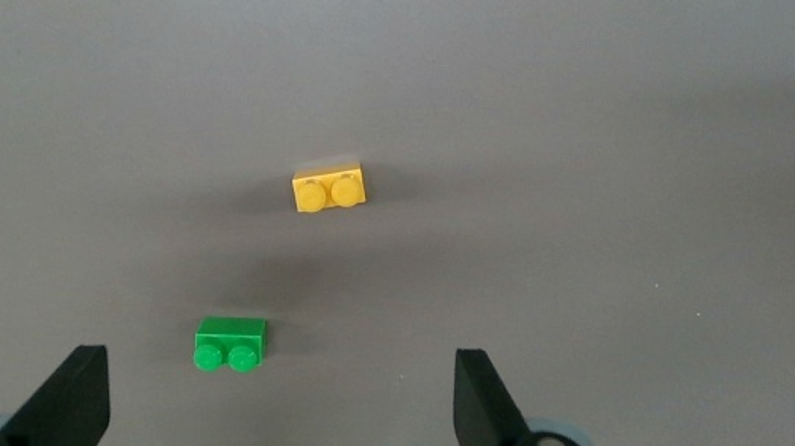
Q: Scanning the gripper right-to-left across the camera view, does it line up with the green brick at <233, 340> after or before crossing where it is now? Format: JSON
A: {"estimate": "after"}
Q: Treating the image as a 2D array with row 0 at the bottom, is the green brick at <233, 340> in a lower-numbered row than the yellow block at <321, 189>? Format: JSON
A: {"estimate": "yes"}
